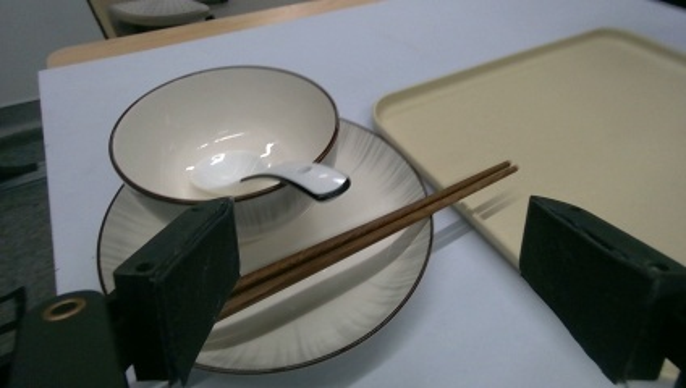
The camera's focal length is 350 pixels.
- distance from camera to the chopsticks @ <389, 222> in mm? No need to be exact. Don't use digits.
- One hundred eighty-seven millimetres.
- What's the as-the-crow-flies distance from the chopsticks @ <389, 222> to the white spoon @ <275, 173> in mm? No need to be exact. Don't use digits.
- Sixty-nine millimetres.
- What's the as-the-crow-flies distance from the surface at <21, 223> to the surface at <80, 253> in mm? No need to be exact. Don't use digits.
- Nine hundred thirty-six millimetres.
- Does the white spoon @ <275, 173> appear deeper in the image than the surface at <335, 149>? (yes/no)
- No.
- Out of the surface at <455, 254> and the surface at <21, 223>, which one is the farther away?
- The surface at <21, 223>.
- Are the camera and the surface at <25, 196> less than 2000 millimetres apart? (yes/no)
- Yes.
- How far does the surface at <80, 253> lie from the point of view of this shot in mm? No need to be exact. Don't use digits.
- Two hundred nine millimetres.
- Along the viewing direction, how far away is the surface at <374, 231> in mm? No need to be exact. Don't use digits.
- One hundred eighty-four millimetres.
